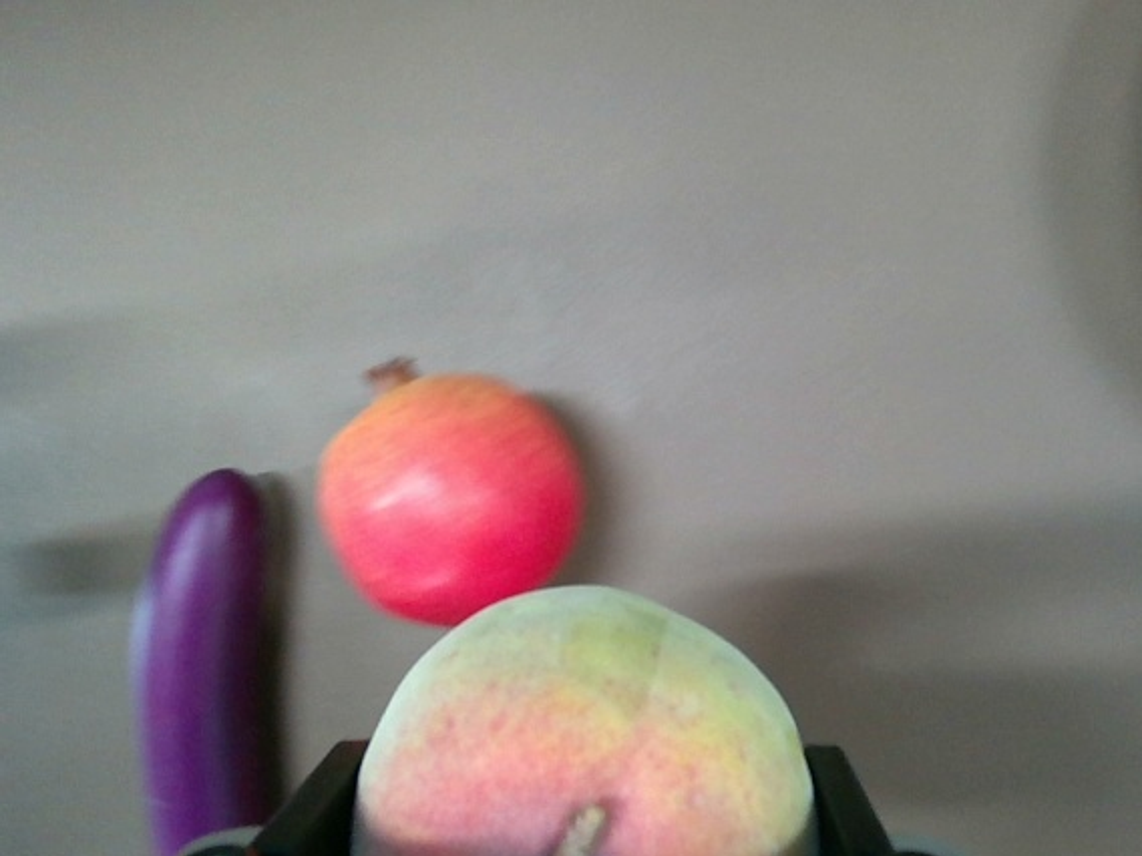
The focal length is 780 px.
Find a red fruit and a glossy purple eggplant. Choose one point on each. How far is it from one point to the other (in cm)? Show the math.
Red fruit: pixel (449, 487), depth ~ 22.2 cm
Glossy purple eggplant: pixel (204, 631), depth ~ 27.3 cm
Difference in the image plane ~ 11.3 cm
Depth difference = 27.3 - 22.2 = 5.1 cm
Distance = sqrt(difference in the image plane**2 + depth difference**2) = sqrt(11.3**2 + 5.1**2) = 12.4 cm
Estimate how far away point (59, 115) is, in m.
0.313
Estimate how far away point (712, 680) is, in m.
0.130
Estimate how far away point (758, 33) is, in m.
0.264
